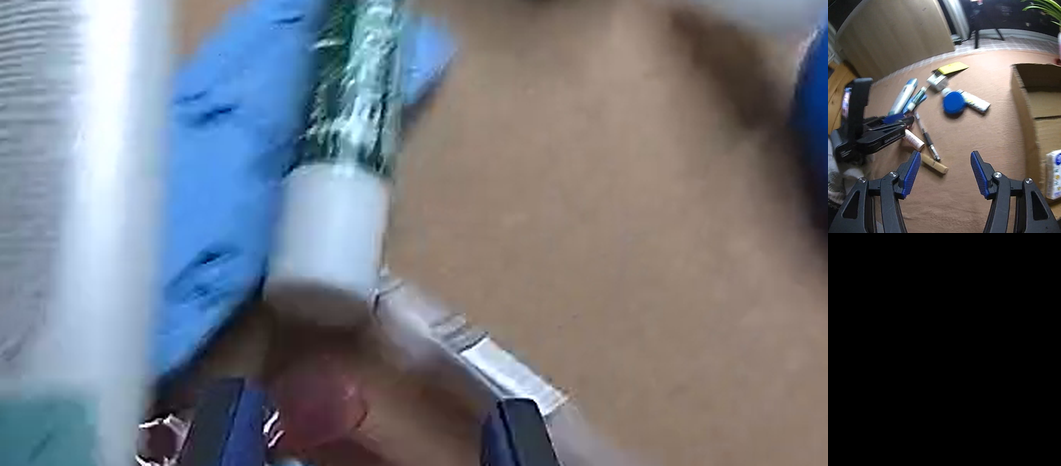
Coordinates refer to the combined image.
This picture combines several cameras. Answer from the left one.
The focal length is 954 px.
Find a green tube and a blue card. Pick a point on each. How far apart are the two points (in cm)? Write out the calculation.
Green tube: at (350, 104), depth ~ 14.7 cm
Blue card: at (229, 133), depth ~ 15.8 cm
Difference in the image plane ~ 2.1 cm
Depth difference = 15.8 - 14.7 = 1.1 cm
Total distance = sqrt(difference in the image plane**2 + depth difference**2) = sqrt(2.1**2 + 1.1**2) = 2.4 cm
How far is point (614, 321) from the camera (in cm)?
14.9
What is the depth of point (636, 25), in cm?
17.4
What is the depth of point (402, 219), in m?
0.157
